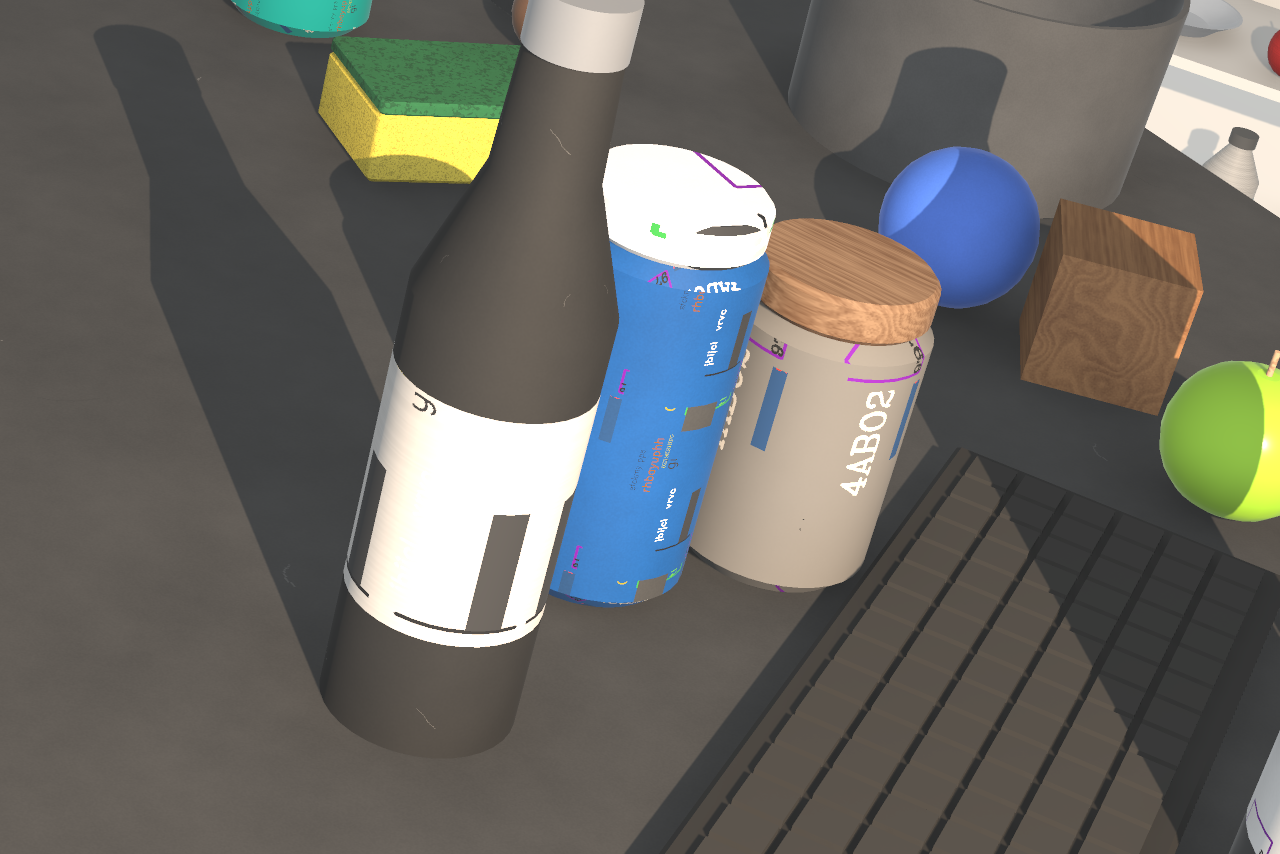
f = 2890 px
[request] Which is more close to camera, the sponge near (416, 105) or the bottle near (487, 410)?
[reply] The bottle.
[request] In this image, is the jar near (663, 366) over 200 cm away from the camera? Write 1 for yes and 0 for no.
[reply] 0
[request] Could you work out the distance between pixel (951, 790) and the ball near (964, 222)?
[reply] 36 cm.
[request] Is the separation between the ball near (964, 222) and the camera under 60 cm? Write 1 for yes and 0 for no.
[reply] 0
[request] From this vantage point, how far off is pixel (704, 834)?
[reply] 82 cm.
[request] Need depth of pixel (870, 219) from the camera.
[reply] 127 cm.
